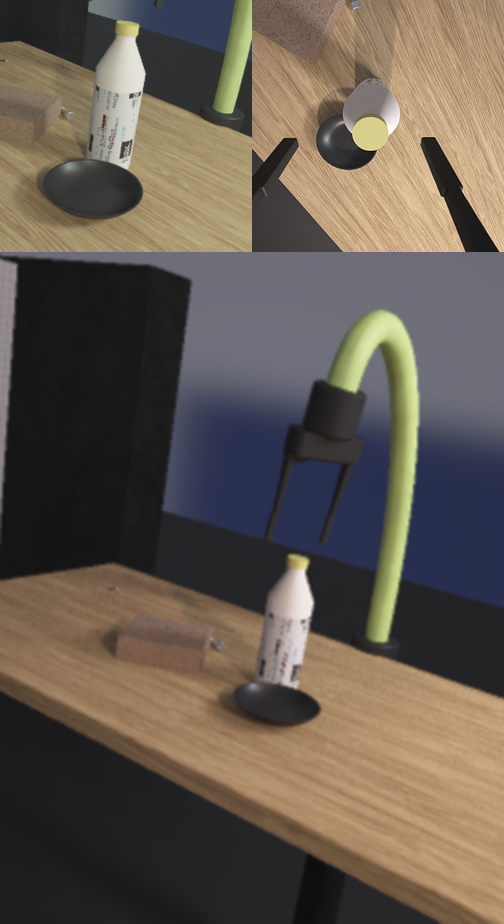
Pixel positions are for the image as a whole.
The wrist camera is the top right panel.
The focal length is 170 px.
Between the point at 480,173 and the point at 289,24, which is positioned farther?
the point at 480,173

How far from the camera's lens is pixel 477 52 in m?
0.32

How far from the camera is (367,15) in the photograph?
294mm

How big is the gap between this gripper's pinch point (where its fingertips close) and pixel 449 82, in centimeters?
27.8

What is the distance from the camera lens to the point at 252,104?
1.105ft

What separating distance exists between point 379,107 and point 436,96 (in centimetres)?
21.2

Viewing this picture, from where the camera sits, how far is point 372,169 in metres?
0.39

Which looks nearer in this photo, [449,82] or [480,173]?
[449,82]

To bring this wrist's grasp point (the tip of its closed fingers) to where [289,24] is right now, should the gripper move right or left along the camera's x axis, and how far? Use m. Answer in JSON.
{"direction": "left", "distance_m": 0.125}

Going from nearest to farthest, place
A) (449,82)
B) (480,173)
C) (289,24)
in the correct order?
1. (289,24)
2. (449,82)
3. (480,173)

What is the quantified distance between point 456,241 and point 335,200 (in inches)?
13.43

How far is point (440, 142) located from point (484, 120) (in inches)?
3.86

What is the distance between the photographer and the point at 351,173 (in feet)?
1.29

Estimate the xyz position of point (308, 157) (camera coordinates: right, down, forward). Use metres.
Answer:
(-0.155, 0.071, 0.378)

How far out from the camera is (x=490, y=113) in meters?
0.36

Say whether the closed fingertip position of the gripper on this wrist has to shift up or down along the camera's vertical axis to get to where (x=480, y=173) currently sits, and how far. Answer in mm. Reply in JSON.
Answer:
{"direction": "down", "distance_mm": 97}

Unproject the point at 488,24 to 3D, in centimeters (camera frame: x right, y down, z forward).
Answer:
(19.1, -17.5, 30.5)

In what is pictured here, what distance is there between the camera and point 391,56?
31.6 cm

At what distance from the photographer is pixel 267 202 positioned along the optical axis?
140.6 cm

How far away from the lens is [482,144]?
0.38m

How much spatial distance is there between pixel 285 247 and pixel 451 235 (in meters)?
1.75

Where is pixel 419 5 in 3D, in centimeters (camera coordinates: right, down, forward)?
(6.9, -20.2, 29.2)

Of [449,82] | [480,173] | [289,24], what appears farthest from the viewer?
[480,173]

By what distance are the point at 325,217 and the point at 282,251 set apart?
168.1cm

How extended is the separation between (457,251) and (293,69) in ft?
2.00
